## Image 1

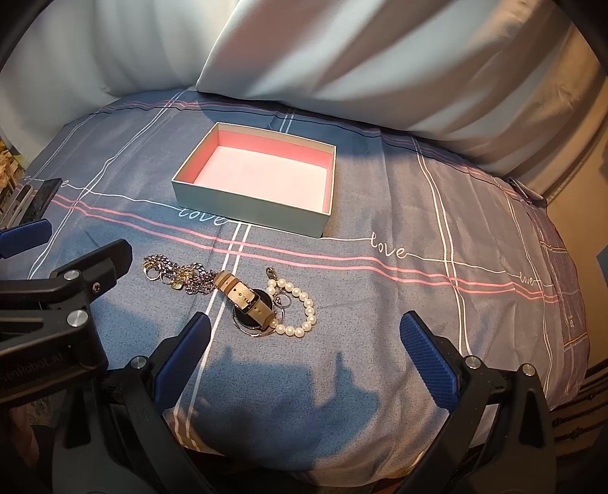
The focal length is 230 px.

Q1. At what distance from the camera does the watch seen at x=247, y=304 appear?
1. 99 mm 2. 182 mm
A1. 2

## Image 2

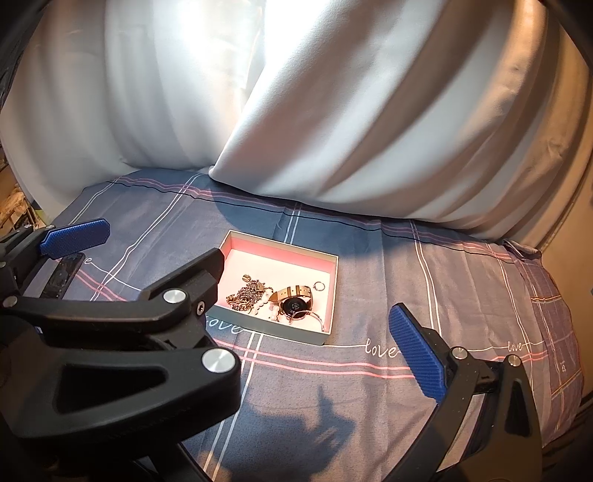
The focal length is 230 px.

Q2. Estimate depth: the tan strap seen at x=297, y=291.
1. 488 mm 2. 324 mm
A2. 2

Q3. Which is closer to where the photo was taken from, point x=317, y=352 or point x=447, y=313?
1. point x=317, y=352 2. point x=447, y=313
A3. 1

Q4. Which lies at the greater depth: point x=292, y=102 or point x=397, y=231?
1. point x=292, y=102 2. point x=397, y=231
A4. 2

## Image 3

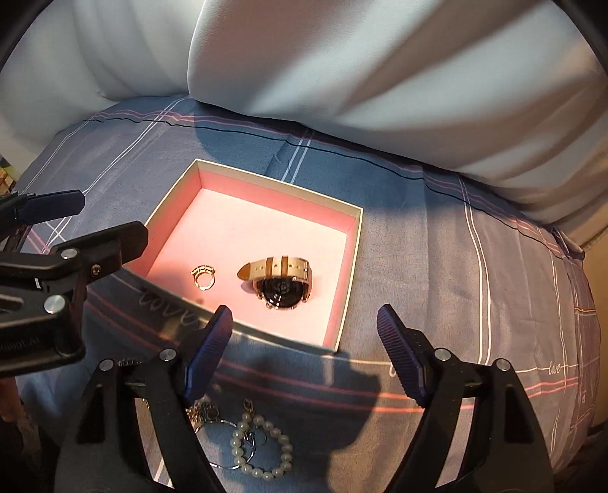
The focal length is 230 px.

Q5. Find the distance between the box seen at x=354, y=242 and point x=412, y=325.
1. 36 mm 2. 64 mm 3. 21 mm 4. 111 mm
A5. 4

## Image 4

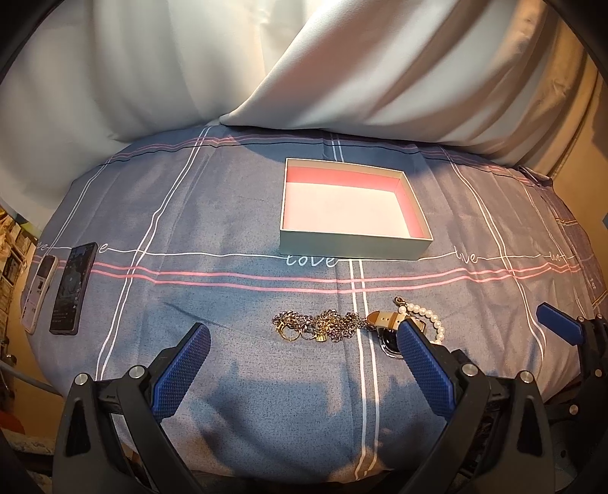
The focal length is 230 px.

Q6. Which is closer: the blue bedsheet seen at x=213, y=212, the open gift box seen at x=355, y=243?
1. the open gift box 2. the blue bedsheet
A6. 1

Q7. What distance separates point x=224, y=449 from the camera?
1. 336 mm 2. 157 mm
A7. 2

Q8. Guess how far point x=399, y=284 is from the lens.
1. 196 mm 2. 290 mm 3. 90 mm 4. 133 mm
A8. 2

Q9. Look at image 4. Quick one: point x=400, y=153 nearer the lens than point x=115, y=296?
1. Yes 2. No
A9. 2

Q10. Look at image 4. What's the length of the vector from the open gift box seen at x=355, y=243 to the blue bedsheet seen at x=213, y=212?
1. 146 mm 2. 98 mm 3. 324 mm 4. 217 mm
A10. 4

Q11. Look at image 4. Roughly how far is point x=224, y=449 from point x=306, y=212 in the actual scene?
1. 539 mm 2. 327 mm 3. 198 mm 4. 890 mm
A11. 2

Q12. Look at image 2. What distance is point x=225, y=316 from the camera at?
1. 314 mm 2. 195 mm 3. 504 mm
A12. 1

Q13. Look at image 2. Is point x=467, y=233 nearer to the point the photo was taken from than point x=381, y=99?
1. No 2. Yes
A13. 1

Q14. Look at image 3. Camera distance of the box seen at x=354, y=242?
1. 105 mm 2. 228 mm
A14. 2

